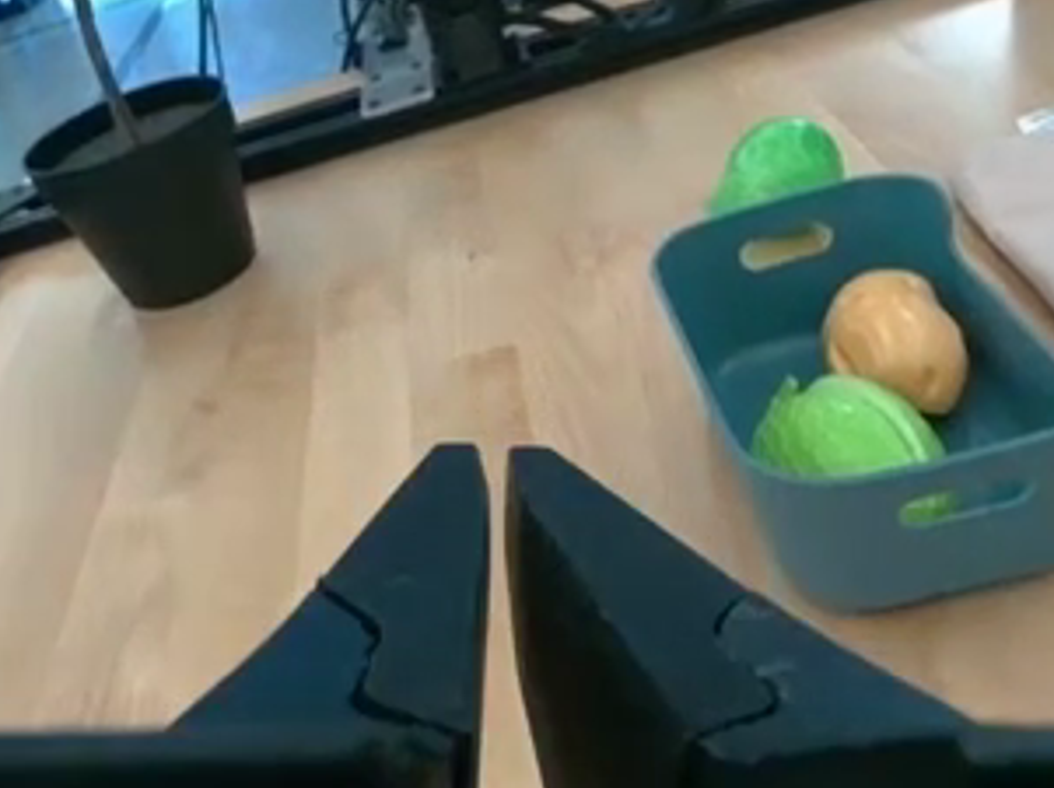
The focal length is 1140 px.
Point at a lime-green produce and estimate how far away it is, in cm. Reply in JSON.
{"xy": [775, 162], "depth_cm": 48.6}
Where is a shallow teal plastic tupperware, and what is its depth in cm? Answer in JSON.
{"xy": [866, 558], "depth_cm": 30.8}
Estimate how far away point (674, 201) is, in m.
0.57
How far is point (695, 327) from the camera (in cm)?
42.8
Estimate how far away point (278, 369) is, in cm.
55.1
